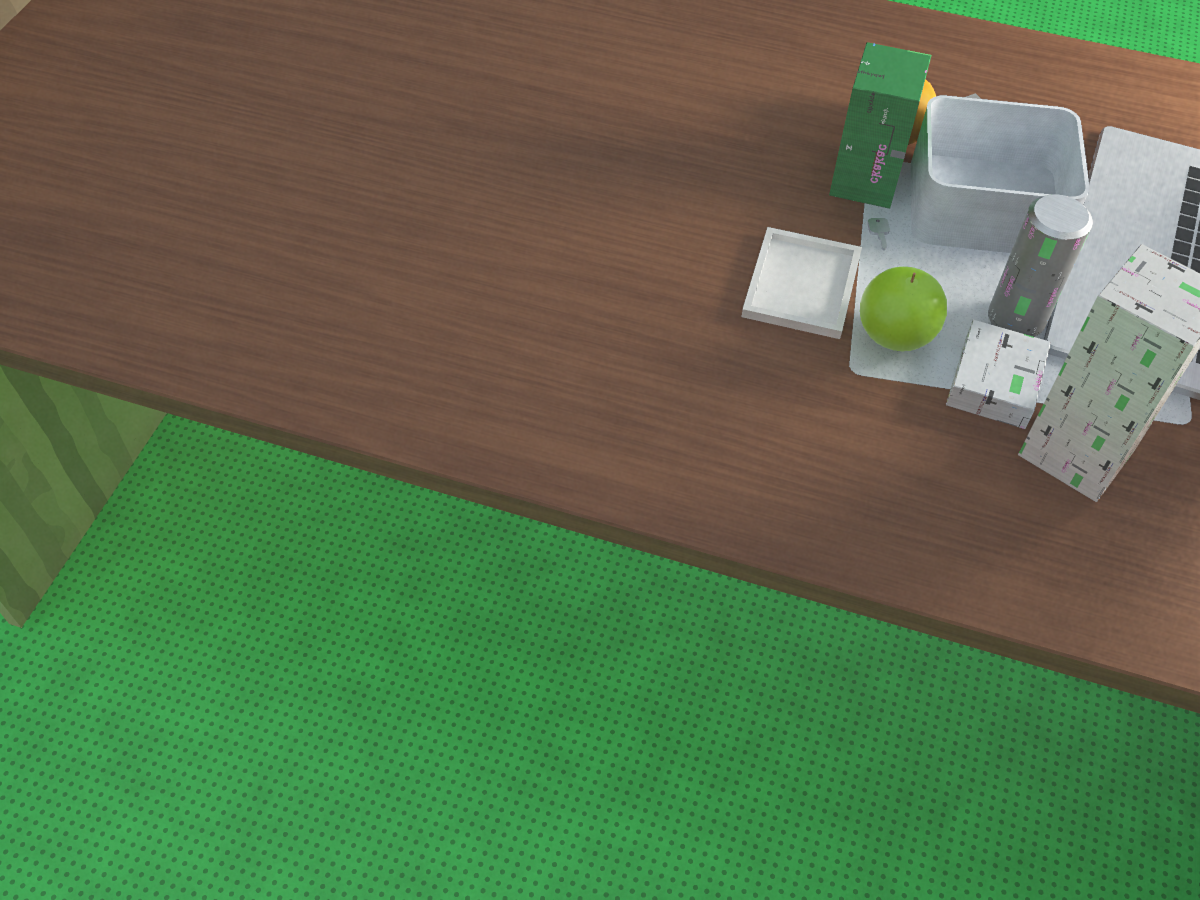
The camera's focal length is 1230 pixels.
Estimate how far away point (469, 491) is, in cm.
103.4
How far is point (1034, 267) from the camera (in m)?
1.048
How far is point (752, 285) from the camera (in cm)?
114.2
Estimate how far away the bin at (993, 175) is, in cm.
113.3
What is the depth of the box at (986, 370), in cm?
104.0
